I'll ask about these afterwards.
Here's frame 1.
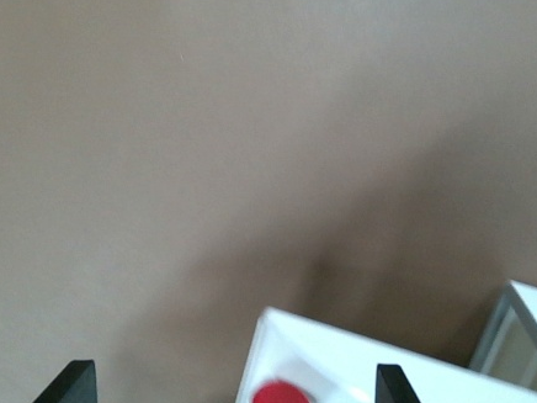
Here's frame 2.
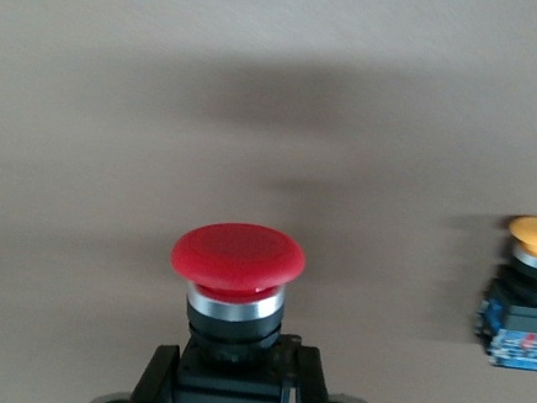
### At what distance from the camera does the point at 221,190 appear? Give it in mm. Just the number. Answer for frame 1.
426

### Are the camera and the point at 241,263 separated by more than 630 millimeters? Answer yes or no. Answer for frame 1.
no

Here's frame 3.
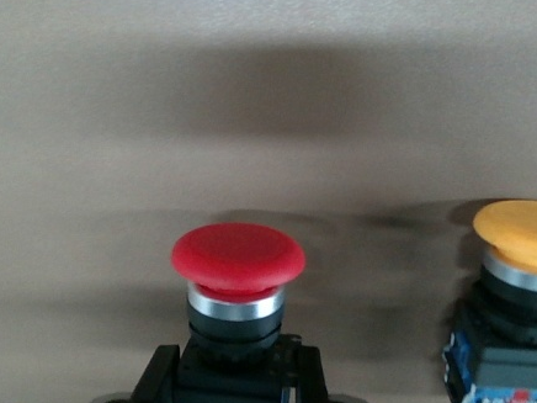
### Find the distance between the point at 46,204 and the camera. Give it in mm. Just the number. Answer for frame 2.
275

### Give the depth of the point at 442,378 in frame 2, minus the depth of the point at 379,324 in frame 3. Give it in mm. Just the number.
112

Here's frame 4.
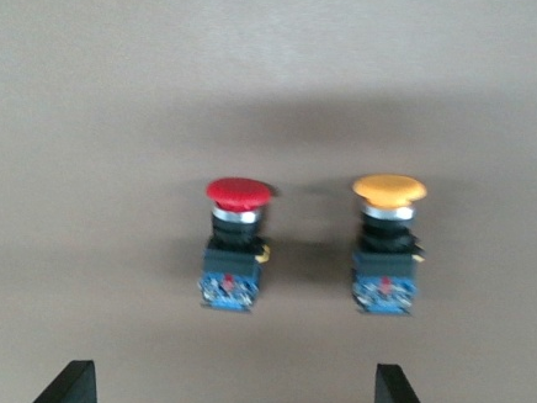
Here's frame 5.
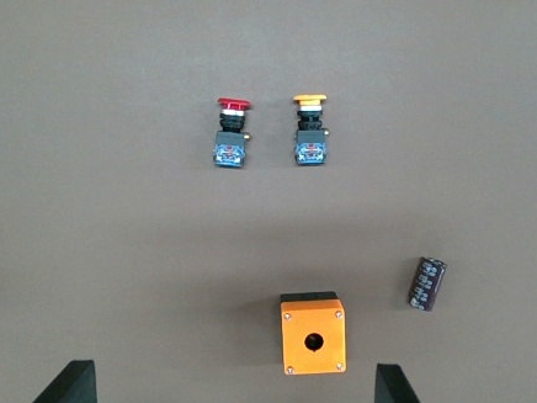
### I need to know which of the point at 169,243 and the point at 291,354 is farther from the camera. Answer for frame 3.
point at 169,243

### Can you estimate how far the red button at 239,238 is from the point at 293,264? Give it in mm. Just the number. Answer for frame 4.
49

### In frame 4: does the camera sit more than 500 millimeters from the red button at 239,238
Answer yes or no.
no

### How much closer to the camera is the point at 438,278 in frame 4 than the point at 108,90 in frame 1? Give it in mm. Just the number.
111

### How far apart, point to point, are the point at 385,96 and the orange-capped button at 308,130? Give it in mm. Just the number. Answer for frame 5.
106

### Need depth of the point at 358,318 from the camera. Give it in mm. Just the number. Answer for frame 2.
286

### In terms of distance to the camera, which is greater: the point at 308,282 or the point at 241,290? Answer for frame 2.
point at 308,282

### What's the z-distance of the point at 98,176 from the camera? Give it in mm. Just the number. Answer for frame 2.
268

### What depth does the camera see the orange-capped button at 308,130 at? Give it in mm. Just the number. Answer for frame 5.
551

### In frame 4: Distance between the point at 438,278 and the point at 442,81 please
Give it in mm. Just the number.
124

